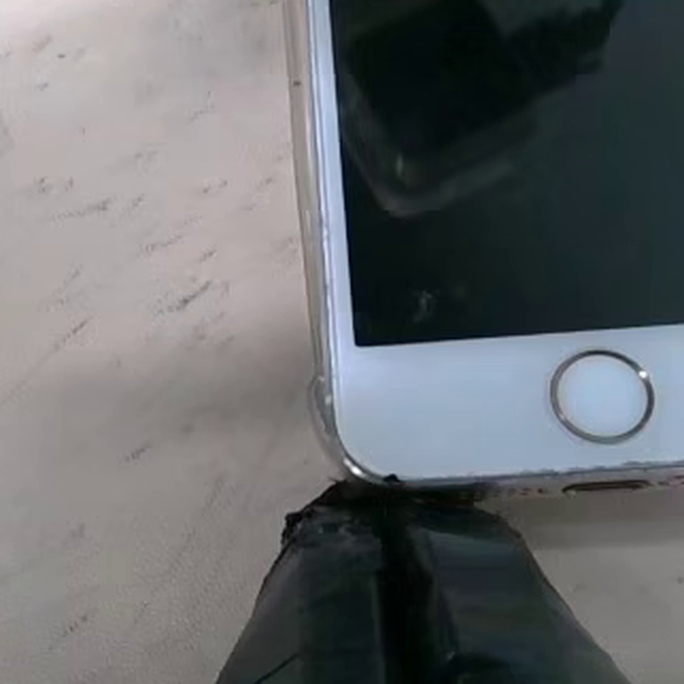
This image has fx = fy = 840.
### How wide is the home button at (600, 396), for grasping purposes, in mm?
Roughly 11mm.

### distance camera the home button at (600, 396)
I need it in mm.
Roughly 90mm.

